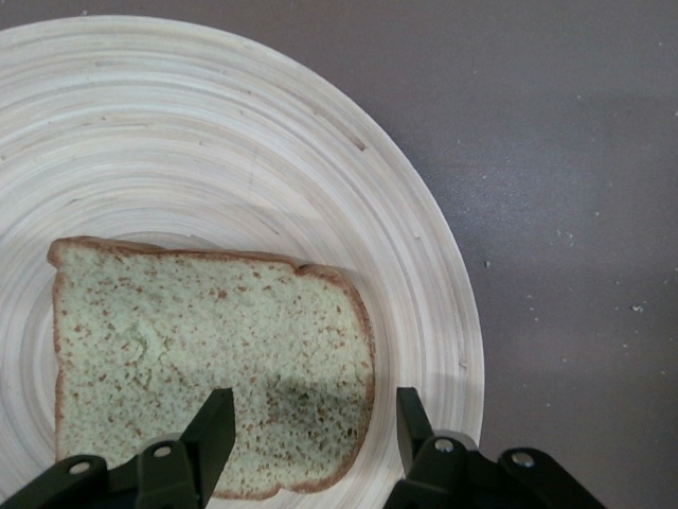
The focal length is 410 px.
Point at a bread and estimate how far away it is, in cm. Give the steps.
Position in the image: (159, 326)
Edges: (57, 358), (372, 387)
Span in the image = √((372 - 57)² + (387 - 358)²) = 316 px
Real span ≈ 13.9 cm
Distance = focal length · real span / span in the image = 410 · 13.9 / 316 = 18.0 cm
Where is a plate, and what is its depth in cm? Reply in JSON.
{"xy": [161, 132], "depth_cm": 17.5}
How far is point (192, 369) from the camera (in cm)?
18.3
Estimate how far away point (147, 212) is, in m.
0.19
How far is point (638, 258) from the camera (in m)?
0.21
